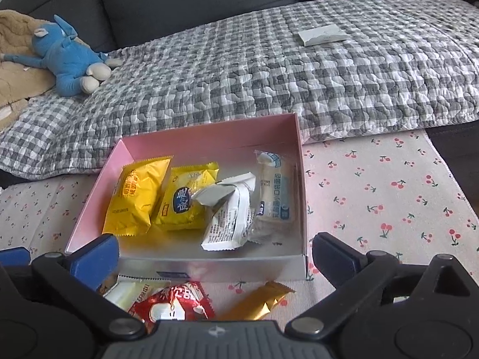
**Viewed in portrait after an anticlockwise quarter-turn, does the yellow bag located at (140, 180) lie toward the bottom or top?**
bottom

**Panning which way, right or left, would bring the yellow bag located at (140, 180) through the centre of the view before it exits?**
left

